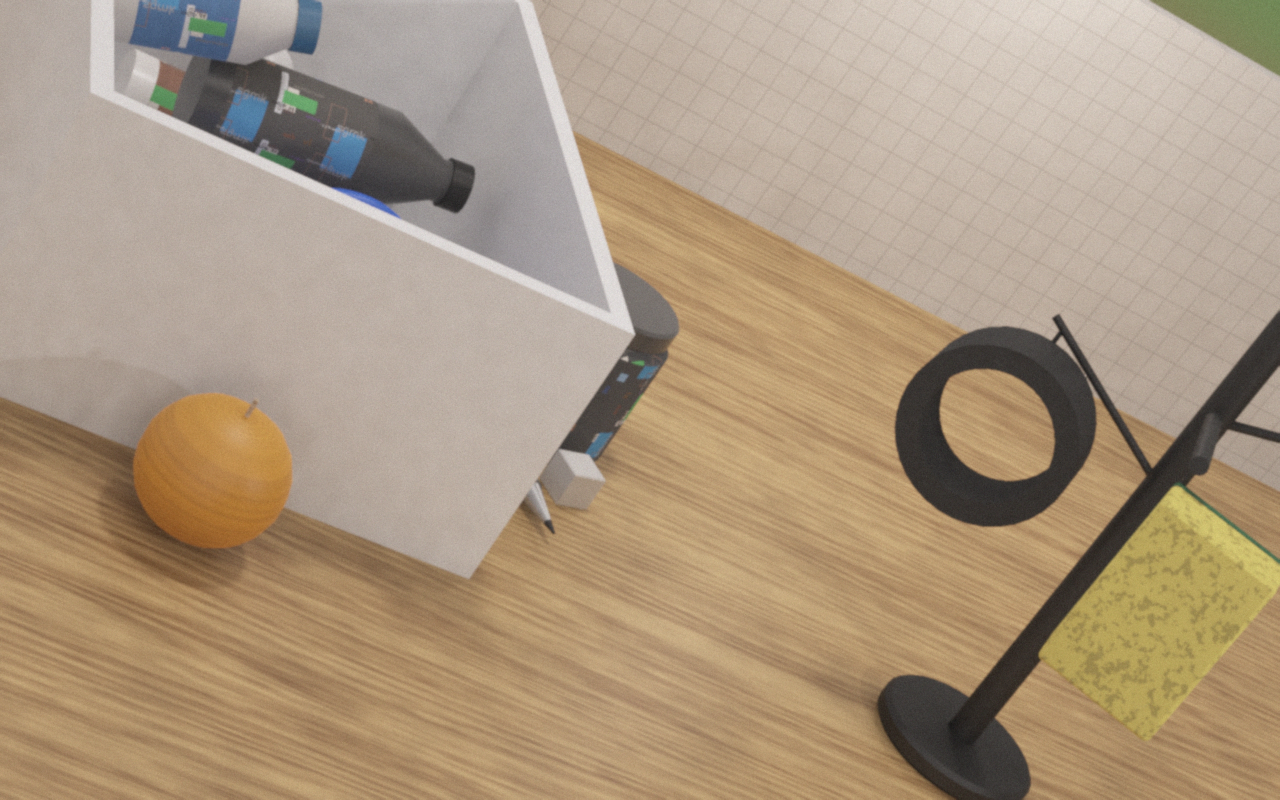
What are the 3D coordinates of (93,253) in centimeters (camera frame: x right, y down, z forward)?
(-26.2, -7.0, 127.7)

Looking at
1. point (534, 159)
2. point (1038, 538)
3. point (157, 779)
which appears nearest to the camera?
point (157, 779)

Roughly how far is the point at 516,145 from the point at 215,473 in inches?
15.23

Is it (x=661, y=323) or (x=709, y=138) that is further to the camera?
(x=709, y=138)

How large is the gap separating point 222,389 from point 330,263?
0.292 feet

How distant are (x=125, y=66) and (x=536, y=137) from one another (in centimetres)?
25.8

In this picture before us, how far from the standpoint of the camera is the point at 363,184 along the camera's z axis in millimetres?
1510

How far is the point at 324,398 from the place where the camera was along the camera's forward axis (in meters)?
1.34

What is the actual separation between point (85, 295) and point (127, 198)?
0.188 feet

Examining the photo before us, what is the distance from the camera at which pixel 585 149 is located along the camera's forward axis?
6.666 feet

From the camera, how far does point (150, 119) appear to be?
1244 millimetres

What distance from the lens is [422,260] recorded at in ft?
4.29

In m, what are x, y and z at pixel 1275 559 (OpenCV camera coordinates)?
(0.305, 0.077, 1.281)

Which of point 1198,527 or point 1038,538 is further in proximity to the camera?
point 1038,538

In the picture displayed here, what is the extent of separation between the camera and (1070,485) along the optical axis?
202.9 cm

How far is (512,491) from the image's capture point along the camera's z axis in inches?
54.89

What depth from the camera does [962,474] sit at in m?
1.51
